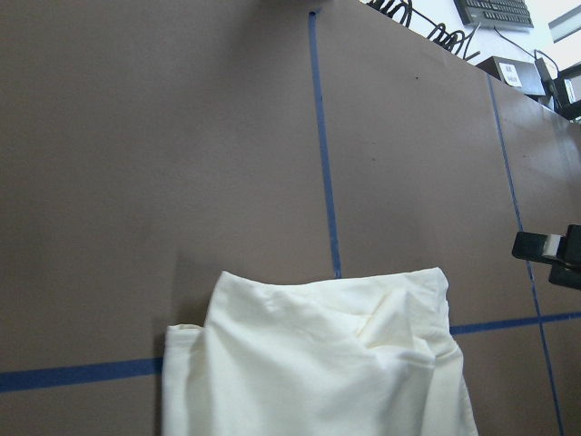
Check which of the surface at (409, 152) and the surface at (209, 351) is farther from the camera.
The surface at (409, 152).
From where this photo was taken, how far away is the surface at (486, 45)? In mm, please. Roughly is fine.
1005 millimeters.
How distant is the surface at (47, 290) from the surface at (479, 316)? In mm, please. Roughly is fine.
464 millimeters.
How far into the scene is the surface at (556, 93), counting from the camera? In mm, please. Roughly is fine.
945 millimeters.
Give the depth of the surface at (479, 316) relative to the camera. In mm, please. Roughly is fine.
513 millimeters.
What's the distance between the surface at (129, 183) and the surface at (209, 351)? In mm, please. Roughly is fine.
129 millimeters.
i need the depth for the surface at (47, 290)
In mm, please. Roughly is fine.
246 millimeters.
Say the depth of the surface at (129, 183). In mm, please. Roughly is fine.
294 millimeters.
